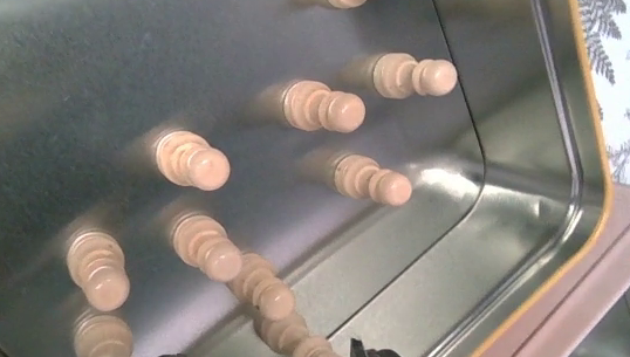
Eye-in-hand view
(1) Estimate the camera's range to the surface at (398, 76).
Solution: Roughly 17.4 cm.
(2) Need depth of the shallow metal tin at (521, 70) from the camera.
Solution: Roughly 17.7 cm.
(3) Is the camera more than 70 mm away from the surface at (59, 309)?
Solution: Yes.
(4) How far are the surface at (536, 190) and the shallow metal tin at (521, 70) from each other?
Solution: Roughly 5.0 cm.
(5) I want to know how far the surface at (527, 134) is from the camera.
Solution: Roughly 19.1 cm.
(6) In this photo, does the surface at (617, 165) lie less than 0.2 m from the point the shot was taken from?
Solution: No.
